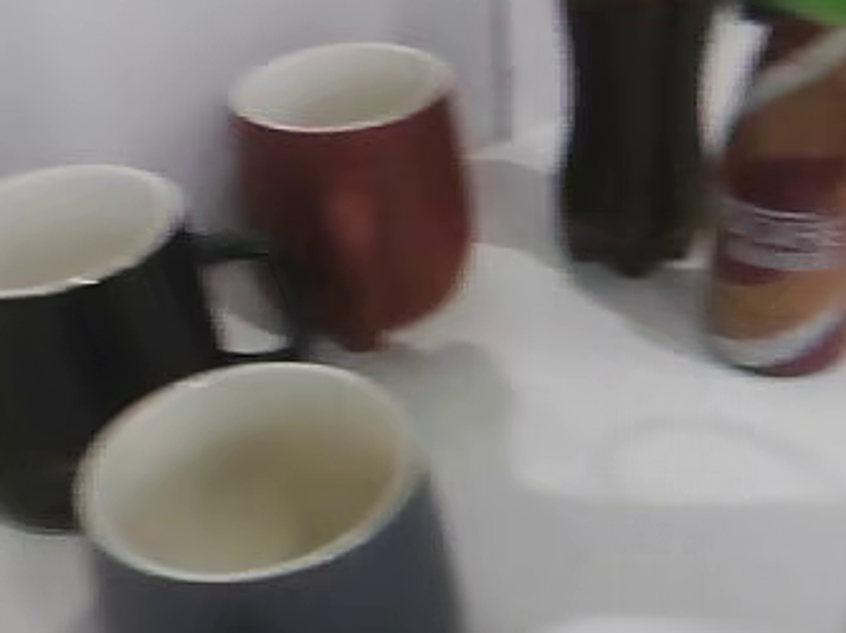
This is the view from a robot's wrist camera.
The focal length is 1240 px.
To give the black mug at pixel 39,348 more sideways clearance from the dark red mug at pixel 358,186, which way should the black mug at pixel 39,348 be slid in the image, right or left?
Options: left | right
Answer: left
If this image were a map with north pointing down, which of the dark red mug at pixel 358,186 or the black mug at pixel 39,348 would lie further north?
Options: the black mug | the dark red mug
Answer: the black mug
From the viewpoint of someone standing in front of the camera but facing away from the lens, on which side, right or left, does the dark red mug at pixel 358,186 sit relative to the black mug at pixel 39,348?
Options: right | left
Answer: right
Rotating the picture 90 degrees counterclockwise, which would sit farther right, the black mug at pixel 39,348 or the dark red mug at pixel 358,186?
Options: the dark red mug | the black mug
Answer: the black mug
